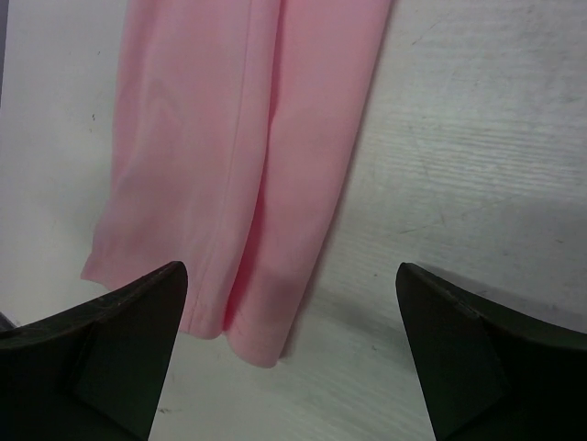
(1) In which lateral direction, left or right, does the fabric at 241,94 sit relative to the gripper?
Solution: left
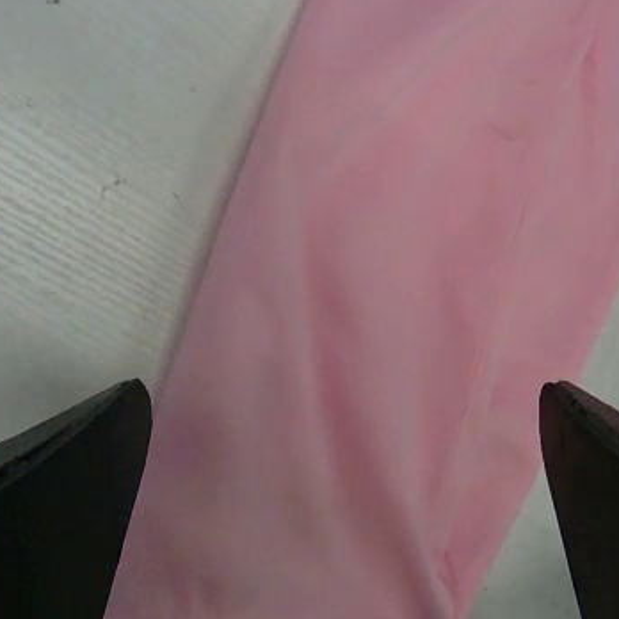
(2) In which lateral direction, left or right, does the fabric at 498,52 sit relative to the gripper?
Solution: right
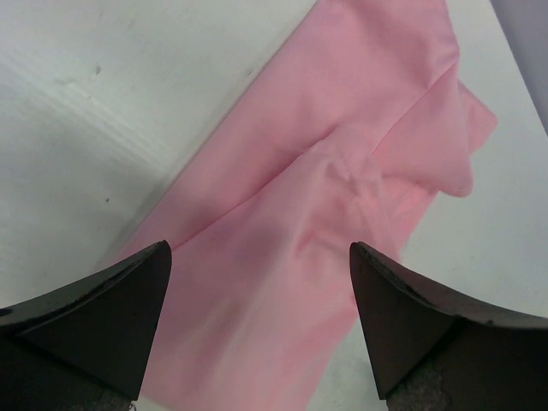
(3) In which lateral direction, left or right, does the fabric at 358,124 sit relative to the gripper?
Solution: right
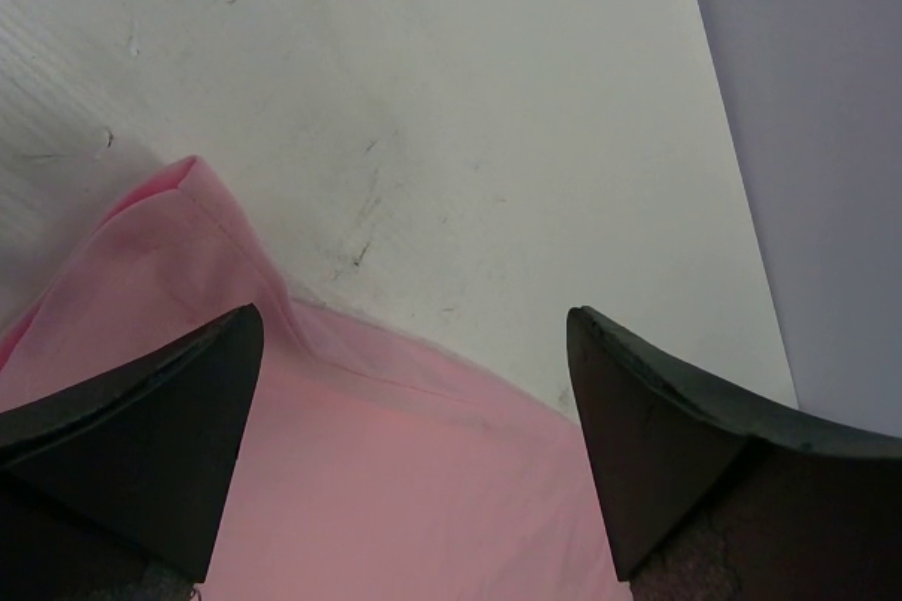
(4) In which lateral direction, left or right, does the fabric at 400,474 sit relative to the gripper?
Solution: left
